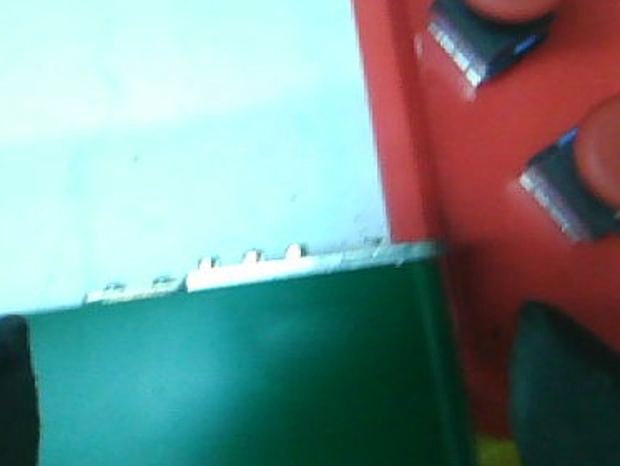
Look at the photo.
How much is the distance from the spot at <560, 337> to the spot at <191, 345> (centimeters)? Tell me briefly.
Estimated: 16.2 centimetres.
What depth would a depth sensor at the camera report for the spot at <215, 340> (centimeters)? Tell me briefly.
Depth: 25.1 centimetres.
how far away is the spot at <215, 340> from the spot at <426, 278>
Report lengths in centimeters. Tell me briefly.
About 6.6 centimetres apart.
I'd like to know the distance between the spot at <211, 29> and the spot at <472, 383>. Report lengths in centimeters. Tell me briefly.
It's about 17.1 centimetres.
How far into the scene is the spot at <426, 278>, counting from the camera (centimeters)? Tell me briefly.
The spot at <426, 278> sits about 25.1 centimetres away.
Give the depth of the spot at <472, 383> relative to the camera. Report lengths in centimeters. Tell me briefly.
About 29.0 centimetres.
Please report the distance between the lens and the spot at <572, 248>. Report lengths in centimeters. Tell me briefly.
It's roughly 31.5 centimetres from the lens.
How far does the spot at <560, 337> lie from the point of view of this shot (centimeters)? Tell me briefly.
Looks like 10.5 centimetres.
